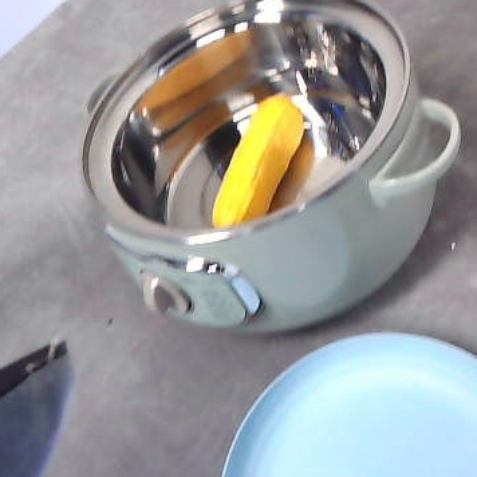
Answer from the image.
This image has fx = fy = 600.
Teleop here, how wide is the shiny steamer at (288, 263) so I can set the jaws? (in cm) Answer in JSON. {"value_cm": 22.5}
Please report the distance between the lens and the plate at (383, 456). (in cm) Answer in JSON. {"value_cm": 37.6}
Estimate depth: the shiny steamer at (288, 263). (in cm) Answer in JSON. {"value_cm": 36.6}
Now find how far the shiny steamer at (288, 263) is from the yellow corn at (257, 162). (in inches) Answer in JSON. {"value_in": 4.3}
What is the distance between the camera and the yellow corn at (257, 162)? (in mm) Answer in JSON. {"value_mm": 447}
